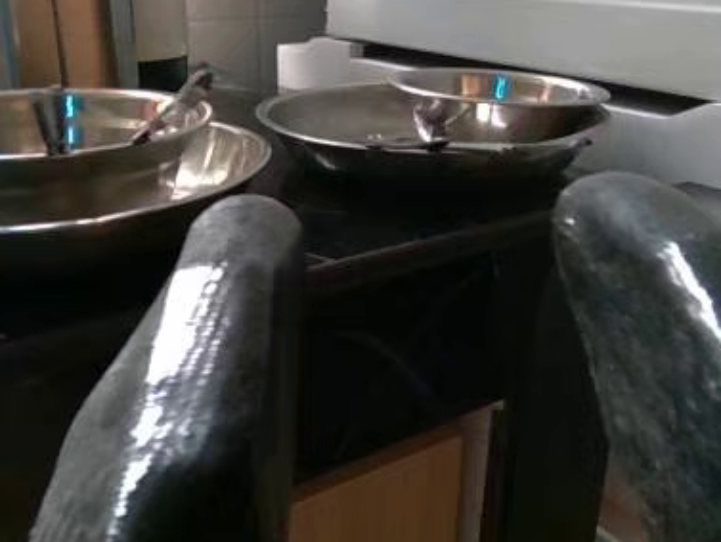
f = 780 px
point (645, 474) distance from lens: 2.9 inches
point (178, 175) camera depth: 12.7 inches
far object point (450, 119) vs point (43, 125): point (450, 119)
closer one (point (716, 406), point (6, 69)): point (716, 406)
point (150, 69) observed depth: 23.5 inches
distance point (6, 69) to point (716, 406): 20.3 inches
